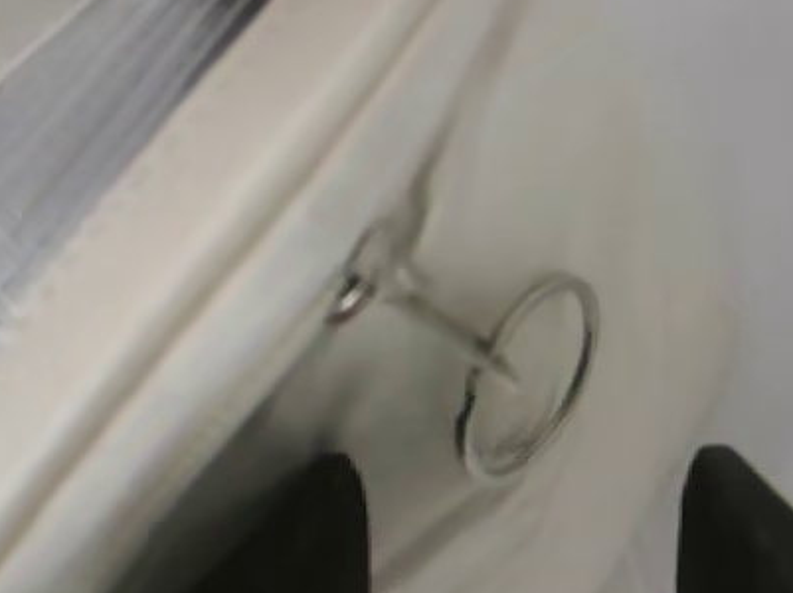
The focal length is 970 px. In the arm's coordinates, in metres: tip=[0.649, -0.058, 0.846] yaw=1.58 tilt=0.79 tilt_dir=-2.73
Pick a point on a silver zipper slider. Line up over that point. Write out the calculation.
Silver zipper slider: at (354, 299)
Going straight down, the gripper lands at: (675, 564)
Offset right in the image ≈ -0.009 m
Offset up in the image ≈ 0.022 m
Image right, in the arm's axes = (cos(yaw), sin(yaw)) = (cos(1.58), sin(1.58)) = (-0.009, 1.000)
Image up, in the arm's axes = (-sin(yaw), cos(yaw)) = (-1.000, -0.009)
Move = offset right * image right + offset up * image up = -0.009 * (-0.009, 1.000) + 0.022 * (-1.000, -0.009) = (-0.022, -0.009) m
Target = tip + move = (0.649, -0.058) + (-0.022, -0.009) = (0.627, -0.067) m
Distance to move = sqrt((-0.022)^2 + (-0.009)^2) = 0.024 m
Lined up already (within 0.02 m)? 0.024 >= 0.02, so no
